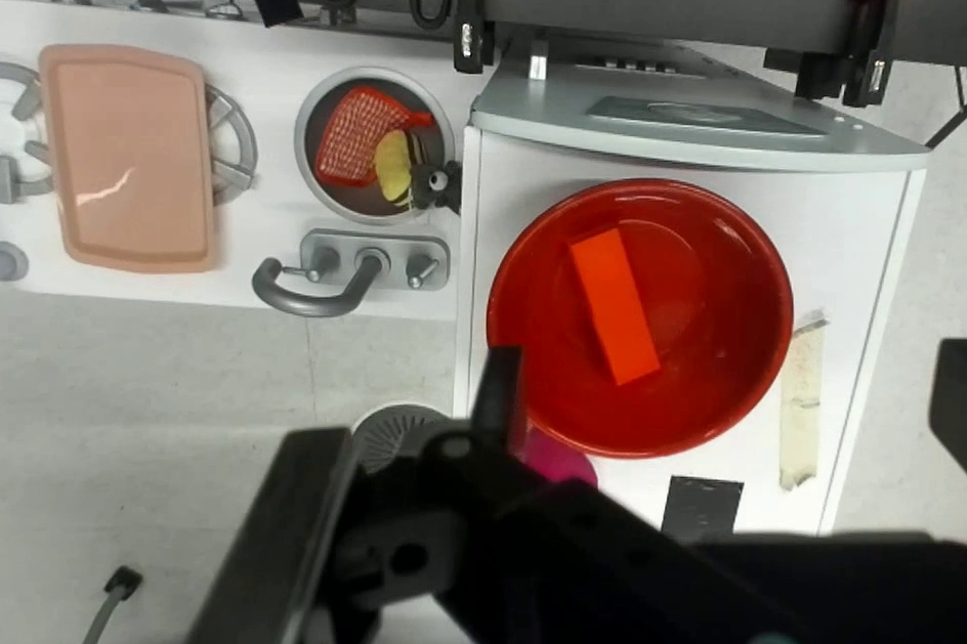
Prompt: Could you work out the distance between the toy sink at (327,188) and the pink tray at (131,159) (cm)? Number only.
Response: 18.4

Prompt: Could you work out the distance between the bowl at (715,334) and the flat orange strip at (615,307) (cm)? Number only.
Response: 6.0

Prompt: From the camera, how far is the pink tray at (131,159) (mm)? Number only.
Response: 742

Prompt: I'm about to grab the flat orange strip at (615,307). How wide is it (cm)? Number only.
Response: 2.9

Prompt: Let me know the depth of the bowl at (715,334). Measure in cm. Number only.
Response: 42.9

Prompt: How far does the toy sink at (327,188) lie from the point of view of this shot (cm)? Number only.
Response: 78.5

